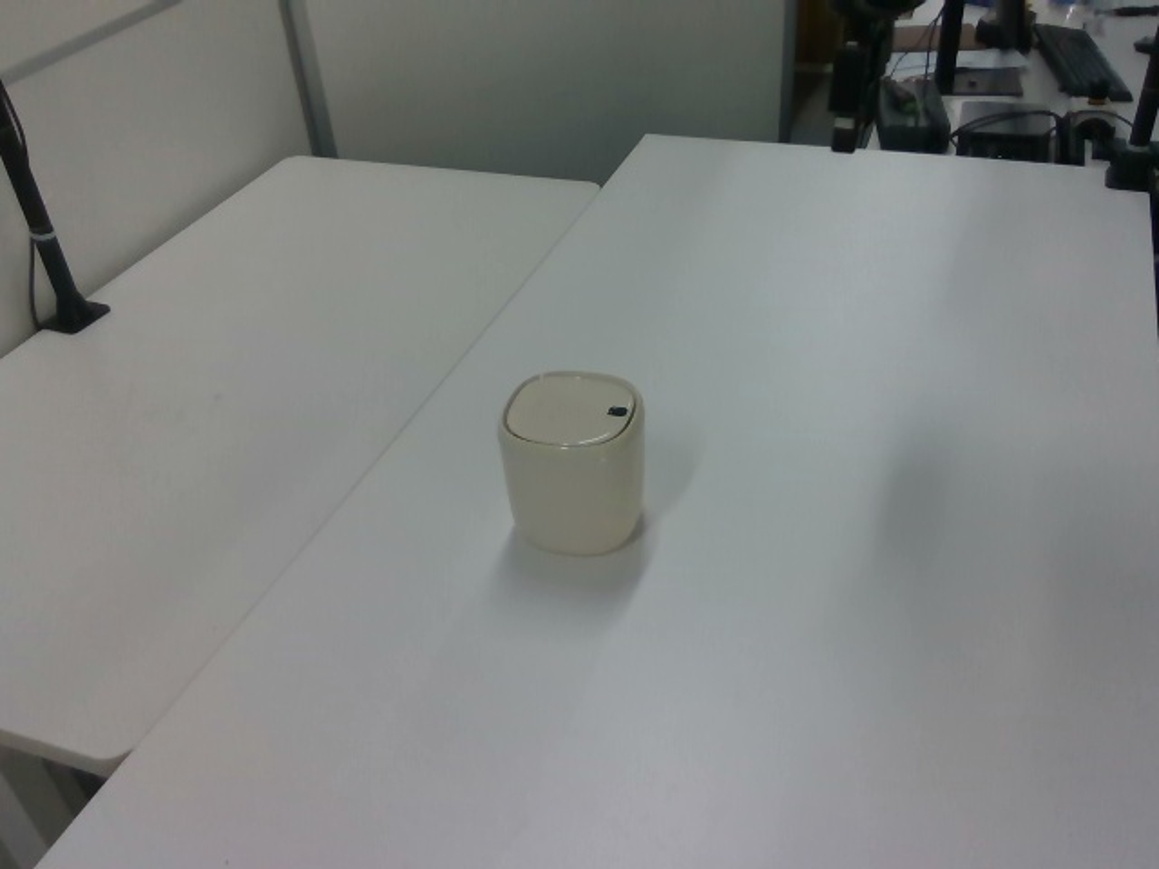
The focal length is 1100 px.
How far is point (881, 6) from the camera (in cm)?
93.8
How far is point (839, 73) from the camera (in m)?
0.948
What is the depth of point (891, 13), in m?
0.942
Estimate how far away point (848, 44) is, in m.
0.936
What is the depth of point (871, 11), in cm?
94.1
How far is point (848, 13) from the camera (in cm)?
95.0
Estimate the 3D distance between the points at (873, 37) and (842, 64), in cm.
4.6
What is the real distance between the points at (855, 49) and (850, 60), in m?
0.010
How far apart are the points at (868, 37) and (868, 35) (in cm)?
0.1
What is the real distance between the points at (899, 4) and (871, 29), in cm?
2.9
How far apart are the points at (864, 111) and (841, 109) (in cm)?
12.3
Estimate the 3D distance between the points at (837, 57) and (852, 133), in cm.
7.6
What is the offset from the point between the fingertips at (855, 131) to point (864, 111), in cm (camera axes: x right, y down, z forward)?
1.6, -2.7, 2.9
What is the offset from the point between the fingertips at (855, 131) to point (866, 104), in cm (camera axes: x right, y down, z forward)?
1.6, -3.3, 2.4
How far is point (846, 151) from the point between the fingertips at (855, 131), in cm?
4.9
